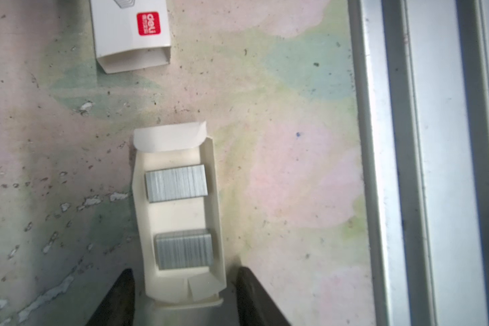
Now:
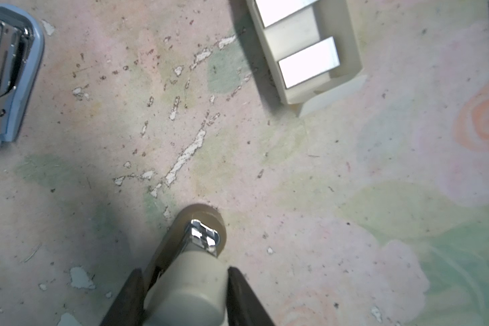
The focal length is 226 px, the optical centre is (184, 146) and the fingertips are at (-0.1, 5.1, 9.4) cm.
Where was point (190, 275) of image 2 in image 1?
out of view
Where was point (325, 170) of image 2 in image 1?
out of view
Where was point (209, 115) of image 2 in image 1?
[82, 262]
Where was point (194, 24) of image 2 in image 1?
[92, 169]
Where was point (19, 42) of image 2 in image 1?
out of view
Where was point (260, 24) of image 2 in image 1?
[145, 198]
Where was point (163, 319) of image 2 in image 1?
out of view
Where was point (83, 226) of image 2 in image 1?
out of view
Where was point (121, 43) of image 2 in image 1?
[19, 162]
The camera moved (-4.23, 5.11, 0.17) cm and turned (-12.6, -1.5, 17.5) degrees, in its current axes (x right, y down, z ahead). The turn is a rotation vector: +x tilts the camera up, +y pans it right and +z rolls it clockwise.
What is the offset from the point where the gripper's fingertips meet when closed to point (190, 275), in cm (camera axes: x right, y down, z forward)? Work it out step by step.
In image 1: out of view, so can't triangulate
Depth by eye ≈ 7.6 cm
Right of the camera ≈ 0.2 cm
Down from the camera ≈ 4.0 cm
Offset = (right, down, depth) - fingertips = (0.2, 4.0, 7.6) - (-0.1, 5.1, 9.4) = (0.3, -1.1, -1.8) cm
Between the fingers? maybe
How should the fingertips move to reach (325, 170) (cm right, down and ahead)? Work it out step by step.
In image 1: out of view, so can't triangulate
Depth by eye ≈ 11.3 cm
Right of the camera = (x - centre x) · depth / focal length = (325 - 184) · 11.3 / 226 = 7.1 cm
Down from the camera = (y - centre y) · depth / focal length = (170 - 146) · 11.3 / 226 = 1.2 cm
Offset = (right, down, depth) - fingertips = (7.1, 1.2, 11.3) - (-0.1, 5.1, 9.4) = (7.2, -3.9, 1.9) cm
Between the fingers? no
